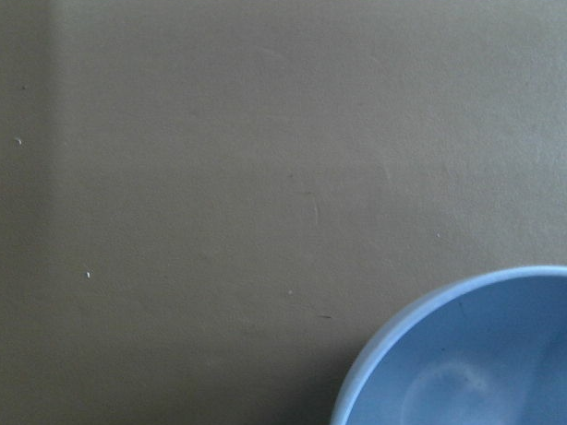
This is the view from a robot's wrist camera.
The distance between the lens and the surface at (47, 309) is 18.0 cm.
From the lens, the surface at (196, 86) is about 18.8 cm away.
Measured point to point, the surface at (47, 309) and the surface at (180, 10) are 14.0 cm apart.
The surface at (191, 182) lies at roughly 18.5 cm from the camera.
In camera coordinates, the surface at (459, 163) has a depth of 18.9 cm.
